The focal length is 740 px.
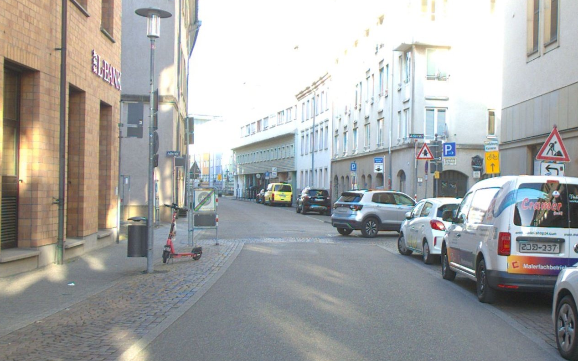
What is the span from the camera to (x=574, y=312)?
6.96 m

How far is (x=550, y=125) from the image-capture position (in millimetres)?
17792

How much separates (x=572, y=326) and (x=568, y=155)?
10348 millimetres

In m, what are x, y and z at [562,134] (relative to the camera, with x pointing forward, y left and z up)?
(16.04, -6.12, 0.99)

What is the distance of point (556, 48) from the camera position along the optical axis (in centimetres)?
1755

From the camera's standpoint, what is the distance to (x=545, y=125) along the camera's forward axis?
1823cm

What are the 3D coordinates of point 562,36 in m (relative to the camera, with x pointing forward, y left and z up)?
(16.76, -6.37, 3.20)

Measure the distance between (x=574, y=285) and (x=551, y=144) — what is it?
9.90 metres

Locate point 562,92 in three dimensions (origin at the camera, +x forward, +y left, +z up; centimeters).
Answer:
(1708, -650, 200)

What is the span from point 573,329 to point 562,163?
32.7ft

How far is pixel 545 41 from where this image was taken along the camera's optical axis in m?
18.2

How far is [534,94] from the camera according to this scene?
1907 centimetres

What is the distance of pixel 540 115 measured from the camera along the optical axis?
733 inches

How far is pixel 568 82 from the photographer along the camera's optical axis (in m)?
16.7

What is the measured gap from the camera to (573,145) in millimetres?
16374
